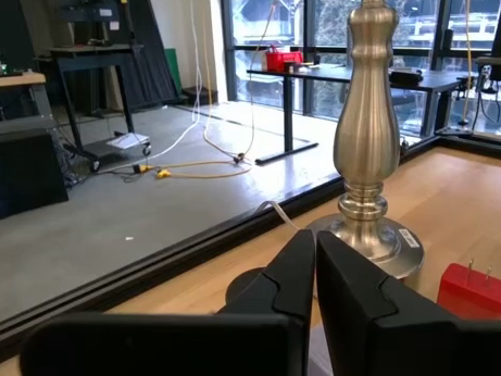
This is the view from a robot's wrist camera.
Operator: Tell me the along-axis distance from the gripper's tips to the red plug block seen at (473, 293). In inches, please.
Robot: 4.8 inches
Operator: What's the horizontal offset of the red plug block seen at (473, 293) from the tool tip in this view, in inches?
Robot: 5.3 inches to the right
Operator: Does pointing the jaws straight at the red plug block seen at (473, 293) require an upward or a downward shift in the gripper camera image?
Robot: down
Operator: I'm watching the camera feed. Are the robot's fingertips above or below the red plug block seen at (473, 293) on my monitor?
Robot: above
